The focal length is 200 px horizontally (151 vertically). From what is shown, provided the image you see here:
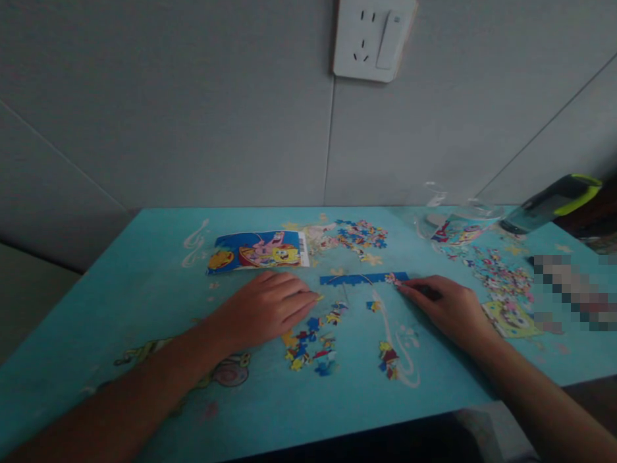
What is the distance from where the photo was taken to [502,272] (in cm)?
33.2

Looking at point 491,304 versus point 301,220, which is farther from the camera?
point 301,220

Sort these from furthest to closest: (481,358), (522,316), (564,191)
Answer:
(564,191), (522,316), (481,358)

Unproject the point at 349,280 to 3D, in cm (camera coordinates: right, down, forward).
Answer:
(6.7, 10.8, 33.1)

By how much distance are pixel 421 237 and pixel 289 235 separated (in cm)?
27.3

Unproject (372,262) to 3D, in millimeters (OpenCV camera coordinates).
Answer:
(117, 75, 359)

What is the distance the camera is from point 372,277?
13.15 inches

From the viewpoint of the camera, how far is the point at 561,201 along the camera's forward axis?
1.023 ft

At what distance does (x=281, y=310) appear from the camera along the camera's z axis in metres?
0.235

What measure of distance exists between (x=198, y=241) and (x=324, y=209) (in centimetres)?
26.3

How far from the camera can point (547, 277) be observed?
1.123 ft

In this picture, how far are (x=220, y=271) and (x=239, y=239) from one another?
0.279 ft

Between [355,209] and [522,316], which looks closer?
[522,316]

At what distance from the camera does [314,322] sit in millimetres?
284

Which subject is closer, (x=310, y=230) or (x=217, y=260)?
(x=217, y=260)

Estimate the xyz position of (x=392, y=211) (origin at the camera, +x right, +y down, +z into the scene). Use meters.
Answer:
(0.206, -0.065, 0.475)

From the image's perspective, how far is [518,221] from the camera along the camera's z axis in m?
0.434

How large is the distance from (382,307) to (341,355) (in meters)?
0.097

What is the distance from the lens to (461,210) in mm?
322

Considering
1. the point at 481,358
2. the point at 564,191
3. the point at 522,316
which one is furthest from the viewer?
the point at 564,191

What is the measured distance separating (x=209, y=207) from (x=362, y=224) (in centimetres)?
34.2

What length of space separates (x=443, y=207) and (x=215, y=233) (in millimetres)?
481

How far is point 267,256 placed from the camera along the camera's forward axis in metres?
0.359
